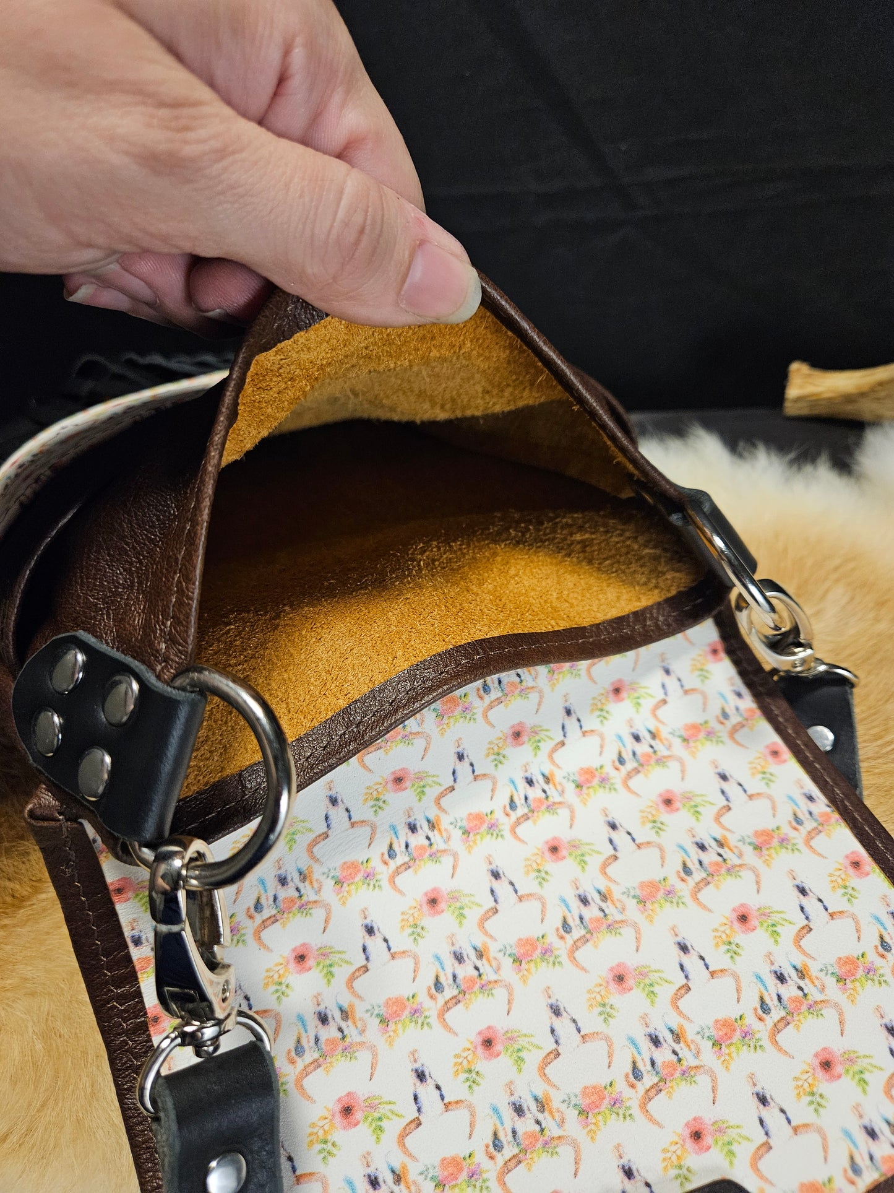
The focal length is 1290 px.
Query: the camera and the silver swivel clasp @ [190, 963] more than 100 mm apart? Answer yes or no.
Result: yes
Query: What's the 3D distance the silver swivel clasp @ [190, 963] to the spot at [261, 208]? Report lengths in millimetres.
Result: 150 mm
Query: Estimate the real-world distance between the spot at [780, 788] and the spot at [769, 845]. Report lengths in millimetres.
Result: 15 mm
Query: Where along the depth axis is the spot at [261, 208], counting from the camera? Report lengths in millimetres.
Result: 266 mm
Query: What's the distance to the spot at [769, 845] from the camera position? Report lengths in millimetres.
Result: 277 mm
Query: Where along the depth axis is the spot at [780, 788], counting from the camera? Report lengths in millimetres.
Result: 286 mm
